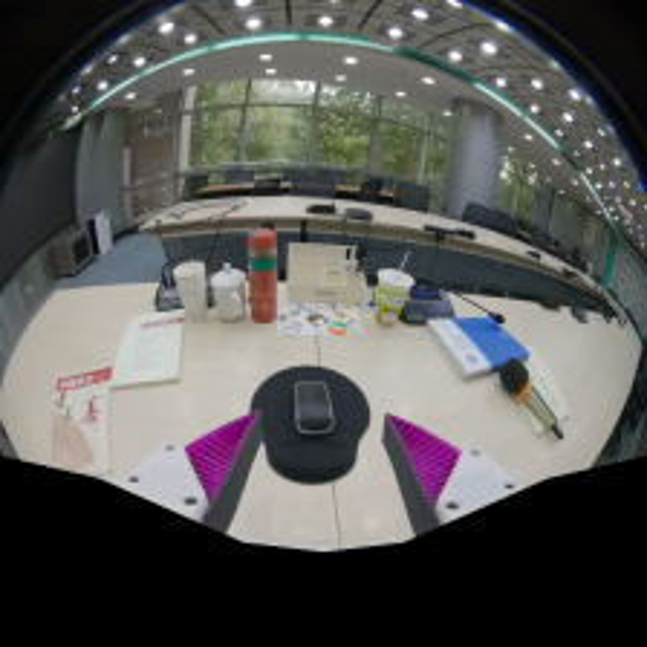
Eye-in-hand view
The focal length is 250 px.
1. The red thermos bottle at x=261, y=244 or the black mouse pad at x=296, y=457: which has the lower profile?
The black mouse pad is less tall.
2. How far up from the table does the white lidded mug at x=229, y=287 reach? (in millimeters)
I'd say 126 millimeters.
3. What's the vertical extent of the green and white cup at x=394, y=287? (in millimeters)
I'd say 135 millimeters.
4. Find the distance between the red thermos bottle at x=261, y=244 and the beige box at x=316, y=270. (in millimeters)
About 243 millimeters, straight-line.
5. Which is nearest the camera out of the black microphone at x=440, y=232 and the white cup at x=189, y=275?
Looks like the white cup.
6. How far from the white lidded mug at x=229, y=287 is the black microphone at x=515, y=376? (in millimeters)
That's roughly 693 millimeters.
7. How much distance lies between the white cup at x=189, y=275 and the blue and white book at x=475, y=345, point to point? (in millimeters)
~729 millimeters
